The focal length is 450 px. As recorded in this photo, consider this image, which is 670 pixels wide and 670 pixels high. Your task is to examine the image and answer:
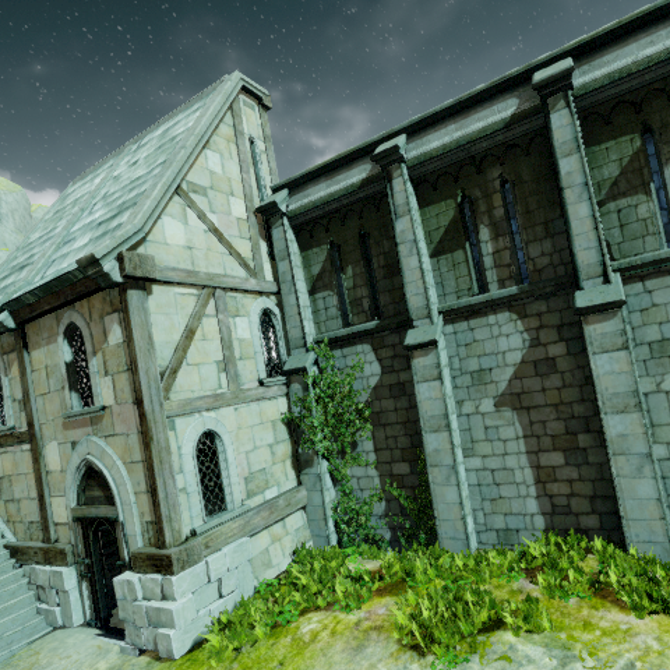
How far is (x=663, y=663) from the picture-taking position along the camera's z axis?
497 centimetres

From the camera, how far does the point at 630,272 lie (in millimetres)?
8208

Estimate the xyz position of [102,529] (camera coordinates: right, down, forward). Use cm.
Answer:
(-624, 531, 1258)

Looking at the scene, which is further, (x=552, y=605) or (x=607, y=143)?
(x=607, y=143)

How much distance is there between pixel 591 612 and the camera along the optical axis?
20.6 ft

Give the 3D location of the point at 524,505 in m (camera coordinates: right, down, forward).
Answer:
(4.04, 3.64, 9.01)

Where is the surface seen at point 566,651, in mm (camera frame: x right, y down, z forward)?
(3134, 4284, 5601)

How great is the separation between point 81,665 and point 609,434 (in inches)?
432

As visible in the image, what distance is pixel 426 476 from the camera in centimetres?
1020

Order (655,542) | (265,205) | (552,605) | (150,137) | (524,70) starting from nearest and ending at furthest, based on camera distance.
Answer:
(552,605) < (655,542) < (524,70) < (265,205) < (150,137)

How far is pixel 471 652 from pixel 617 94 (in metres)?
10.2

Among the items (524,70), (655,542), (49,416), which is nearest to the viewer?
(655,542)

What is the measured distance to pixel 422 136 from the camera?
34.9 ft

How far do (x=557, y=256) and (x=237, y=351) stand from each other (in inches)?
301

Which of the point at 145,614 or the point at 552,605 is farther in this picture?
the point at 145,614

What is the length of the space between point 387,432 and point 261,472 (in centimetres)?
323

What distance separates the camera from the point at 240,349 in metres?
11.3

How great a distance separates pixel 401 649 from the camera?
6646mm

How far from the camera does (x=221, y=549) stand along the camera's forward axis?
922 cm

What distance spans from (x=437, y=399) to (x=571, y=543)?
12.6ft

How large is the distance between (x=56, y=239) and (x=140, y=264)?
529 centimetres

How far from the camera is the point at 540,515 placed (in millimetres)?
8814

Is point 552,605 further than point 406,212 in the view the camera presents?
No
